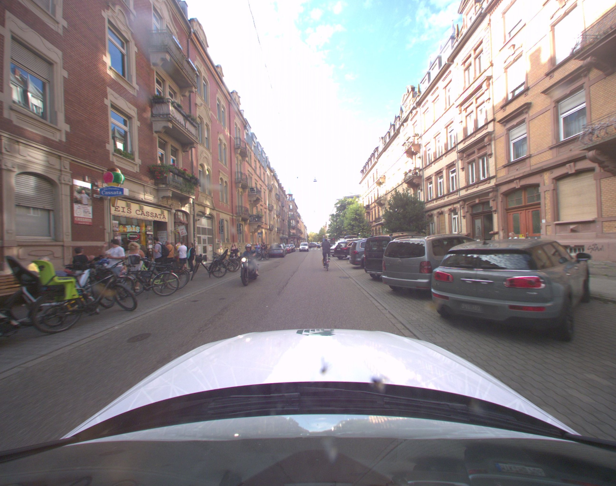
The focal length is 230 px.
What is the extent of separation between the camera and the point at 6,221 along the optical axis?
6.05 m

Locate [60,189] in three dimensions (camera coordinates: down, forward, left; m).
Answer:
(-1.65, 7.43, 8.11)

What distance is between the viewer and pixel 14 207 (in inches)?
245

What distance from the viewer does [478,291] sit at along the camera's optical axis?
11.9 ft

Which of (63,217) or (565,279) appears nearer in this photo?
(565,279)

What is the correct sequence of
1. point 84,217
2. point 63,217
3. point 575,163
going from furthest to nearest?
point 575,163 → point 84,217 → point 63,217

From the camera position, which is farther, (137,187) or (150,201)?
(150,201)

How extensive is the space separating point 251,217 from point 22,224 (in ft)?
72.4

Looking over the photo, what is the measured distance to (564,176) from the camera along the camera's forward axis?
36.2 ft

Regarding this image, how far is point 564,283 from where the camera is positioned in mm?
3398

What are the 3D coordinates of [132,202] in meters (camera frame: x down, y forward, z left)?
(-1.73, 10.16, 7.95)

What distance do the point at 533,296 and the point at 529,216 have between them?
1373 centimetres

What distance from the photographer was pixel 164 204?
1255cm

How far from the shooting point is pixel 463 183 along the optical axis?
18.1 metres

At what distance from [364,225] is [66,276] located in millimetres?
42297

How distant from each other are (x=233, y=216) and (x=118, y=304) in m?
18.1

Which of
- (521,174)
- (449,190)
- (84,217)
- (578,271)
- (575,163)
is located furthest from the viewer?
(449,190)

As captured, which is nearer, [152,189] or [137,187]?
[137,187]

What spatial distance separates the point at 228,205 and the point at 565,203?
22823mm

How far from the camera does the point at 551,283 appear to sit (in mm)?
3215

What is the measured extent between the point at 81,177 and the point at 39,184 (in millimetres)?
1211

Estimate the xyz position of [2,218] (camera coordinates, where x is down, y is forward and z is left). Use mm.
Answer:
(-592, 5975, 8045)

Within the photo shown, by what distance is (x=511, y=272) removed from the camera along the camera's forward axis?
3356mm
